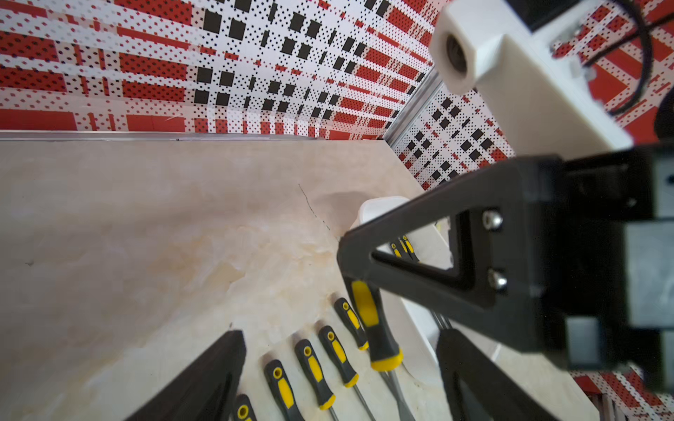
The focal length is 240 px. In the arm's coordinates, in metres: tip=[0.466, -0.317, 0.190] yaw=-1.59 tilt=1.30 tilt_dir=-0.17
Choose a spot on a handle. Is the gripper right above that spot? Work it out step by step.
Handle: pixel (333, 348)
Where the gripper would land: (247, 404)
Error right in the picture ≈ 0.079 m
Error up in the picture ≈ 0.052 m
Picture right, in the arm's axes = (cos(yaw), sin(yaw)) = (cos(-1.59), sin(-1.59)) = (-0.019, -1.000)
Picture up, in the arm's axes = (-sin(yaw), cos(yaw)) = (1.000, -0.019)
Move = error right × picture right + error up × picture up = 0.079 × (-0.019, -1.000) + 0.052 × (1.000, -0.019) = (0.050, -0.080) m
Goal = tip + move = (0.466, -0.317) + (0.050, -0.080) = (0.516, -0.397) m
Distance to move = √(0.050² + (-0.080)²) = 0.094 m
Lined up (within 0.02 m)? 0.094 ≥ 0.02, so no
